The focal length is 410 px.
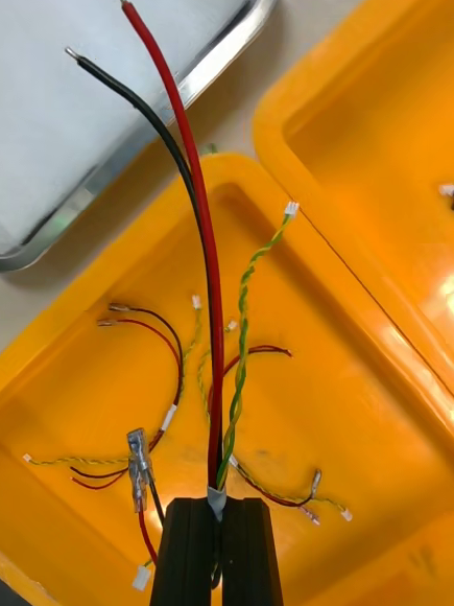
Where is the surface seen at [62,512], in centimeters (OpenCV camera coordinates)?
(-13.4, 17.0, 32.7)

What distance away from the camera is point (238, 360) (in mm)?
297

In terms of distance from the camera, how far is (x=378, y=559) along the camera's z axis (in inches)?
13.22

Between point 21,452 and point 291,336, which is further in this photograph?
point 21,452

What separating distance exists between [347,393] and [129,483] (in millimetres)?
184

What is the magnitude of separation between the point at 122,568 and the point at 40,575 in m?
0.079

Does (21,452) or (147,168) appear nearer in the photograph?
(147,168)

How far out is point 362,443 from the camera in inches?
12.27

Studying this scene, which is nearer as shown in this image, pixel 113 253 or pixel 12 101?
pixel 113 253

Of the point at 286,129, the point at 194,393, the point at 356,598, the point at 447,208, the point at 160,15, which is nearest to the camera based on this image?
the point at 286,129

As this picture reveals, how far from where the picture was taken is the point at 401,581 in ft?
1.020

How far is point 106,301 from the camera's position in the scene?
0.288m

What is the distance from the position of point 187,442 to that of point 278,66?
26.9 cm

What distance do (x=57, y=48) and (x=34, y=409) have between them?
250 millimetres

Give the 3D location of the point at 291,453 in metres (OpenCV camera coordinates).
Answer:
(0.050, 0.116, 0.315)

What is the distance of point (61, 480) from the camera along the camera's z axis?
0.326 meters

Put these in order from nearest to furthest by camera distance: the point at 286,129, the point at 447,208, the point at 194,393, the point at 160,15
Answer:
the point at 286,129
the point at 160,15
the point at 447,208
the point at 194,393

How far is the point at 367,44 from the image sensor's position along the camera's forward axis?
0.635 ft

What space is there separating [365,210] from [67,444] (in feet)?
0.922

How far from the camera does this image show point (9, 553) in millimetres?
273

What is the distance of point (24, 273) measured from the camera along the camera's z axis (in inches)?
11.50

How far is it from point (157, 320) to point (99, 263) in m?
0.082

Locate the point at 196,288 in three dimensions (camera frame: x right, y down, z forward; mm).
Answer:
(-21, -10, 287)
